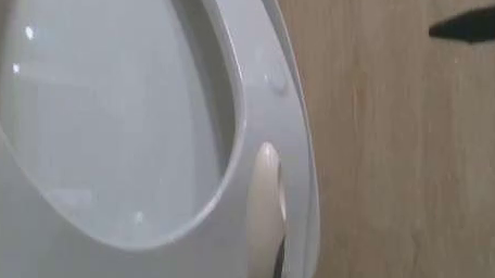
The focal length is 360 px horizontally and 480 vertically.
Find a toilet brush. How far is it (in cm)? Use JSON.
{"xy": [265, 209], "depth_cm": 18.5}
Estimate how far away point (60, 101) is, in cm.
28.8
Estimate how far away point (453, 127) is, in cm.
53.5
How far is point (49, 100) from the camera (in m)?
0.282
